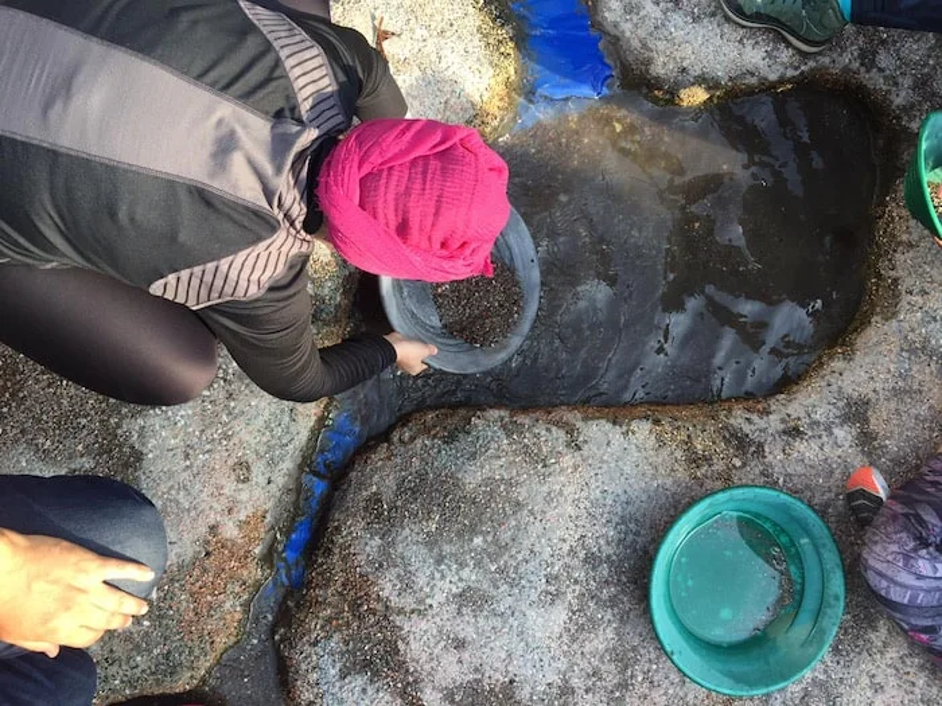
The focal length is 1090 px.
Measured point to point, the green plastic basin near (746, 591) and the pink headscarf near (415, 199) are 1.0m apart.
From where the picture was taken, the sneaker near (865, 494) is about 1.9m away.
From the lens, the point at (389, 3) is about 1.9m away.
